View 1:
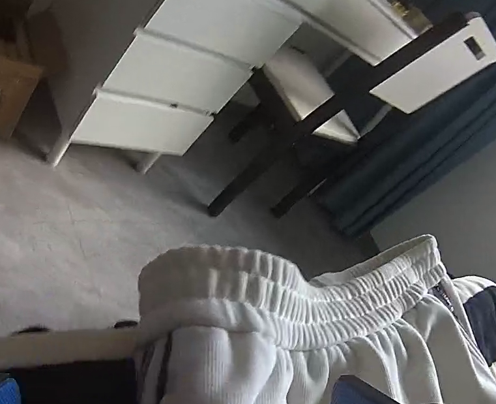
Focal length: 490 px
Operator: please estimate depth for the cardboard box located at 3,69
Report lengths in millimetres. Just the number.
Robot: 1004
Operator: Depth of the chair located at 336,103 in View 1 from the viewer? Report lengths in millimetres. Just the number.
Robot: 1323
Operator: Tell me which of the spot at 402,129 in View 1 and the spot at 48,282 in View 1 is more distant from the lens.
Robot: spot at 402,129 in View 1
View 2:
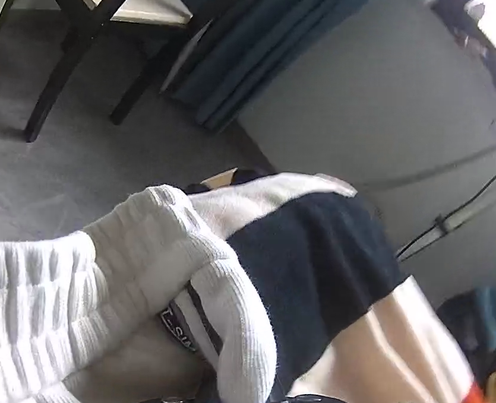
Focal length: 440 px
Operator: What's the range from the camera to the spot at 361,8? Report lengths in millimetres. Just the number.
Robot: 1473
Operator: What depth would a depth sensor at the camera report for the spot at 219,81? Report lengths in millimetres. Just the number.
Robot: 1654
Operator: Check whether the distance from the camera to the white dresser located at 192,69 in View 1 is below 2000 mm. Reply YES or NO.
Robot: YES
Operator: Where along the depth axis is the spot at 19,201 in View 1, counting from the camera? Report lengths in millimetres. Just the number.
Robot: 1088
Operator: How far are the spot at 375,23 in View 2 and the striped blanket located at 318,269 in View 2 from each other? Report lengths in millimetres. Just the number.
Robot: 1403
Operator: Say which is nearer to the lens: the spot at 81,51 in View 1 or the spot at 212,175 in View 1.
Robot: spot at 81,51 in View 1
